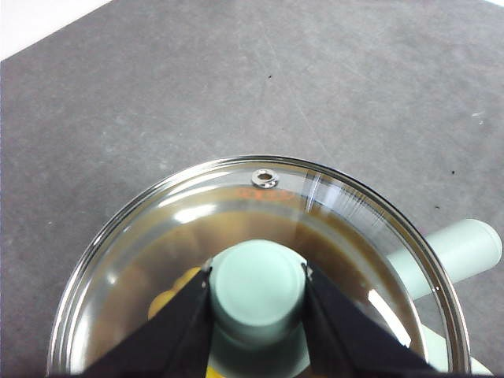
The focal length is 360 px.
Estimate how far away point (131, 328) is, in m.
0.148
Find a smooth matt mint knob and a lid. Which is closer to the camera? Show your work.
Smooth matt mint knob: at (257, 275), depth ~ 10.5 cm
Lid: at (302, 206), depth ~ 17.1 cm
Comparison: 10.5 < 17.1
Answer: smooth matt mint knob
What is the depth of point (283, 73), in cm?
46.5
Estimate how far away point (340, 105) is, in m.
0.436
